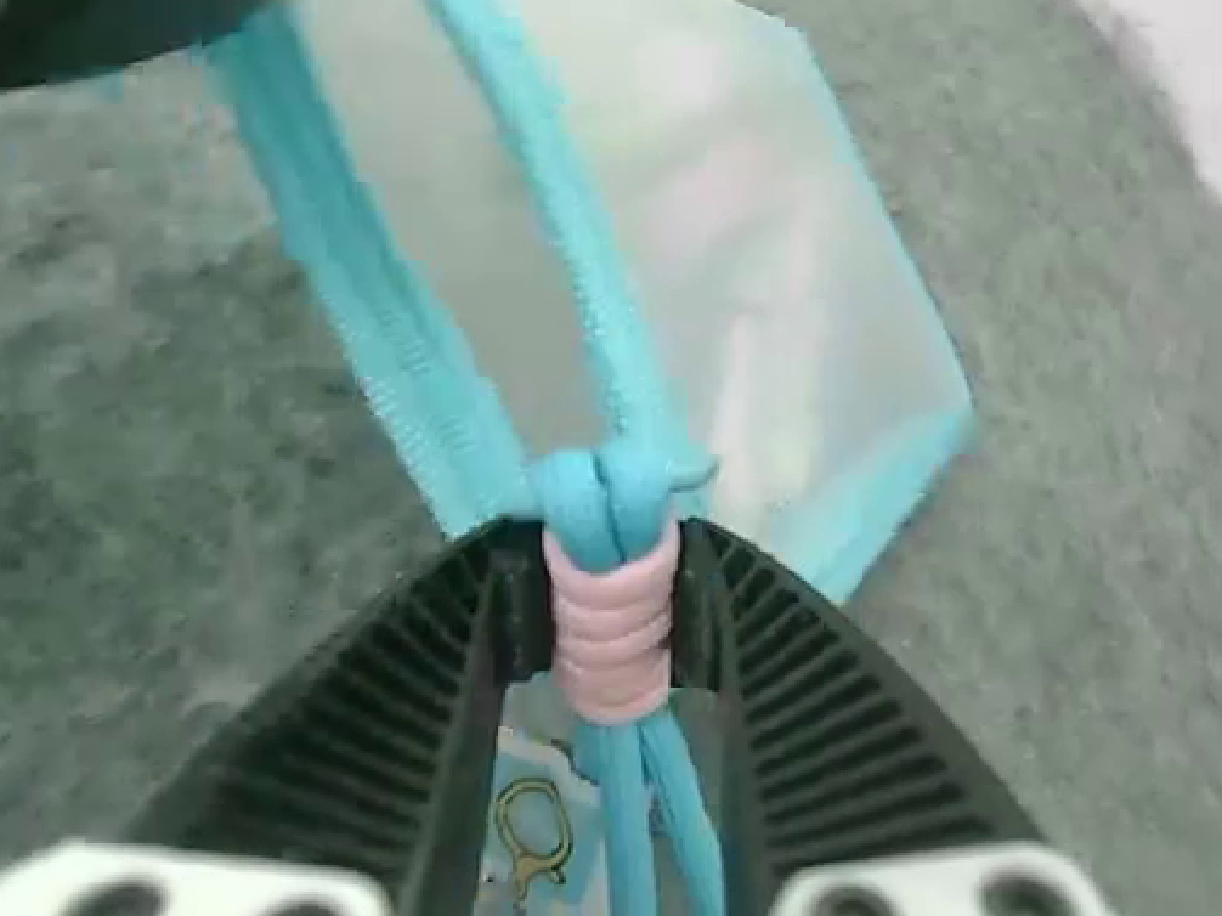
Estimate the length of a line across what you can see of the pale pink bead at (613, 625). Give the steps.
Actual size ≈ 1.3 cm
Edges: (558, 630), (672, 621)
Size in pixels = √((672 − 558)² + (630 − 621)²) = 114 px
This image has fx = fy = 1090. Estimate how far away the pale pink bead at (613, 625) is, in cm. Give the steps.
Depth = focal length × actual size ÷ size in pixels = 1090 × 1.3 ÷ 114 = 12.4 cm
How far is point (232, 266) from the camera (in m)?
0.239
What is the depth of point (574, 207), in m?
0.126
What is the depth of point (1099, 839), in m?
0.283
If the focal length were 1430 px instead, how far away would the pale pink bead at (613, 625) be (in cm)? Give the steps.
Depth = focal length × actual size ÷ size in pixels = 1430 × 1.3 ÷ 114 = 16.3 cm
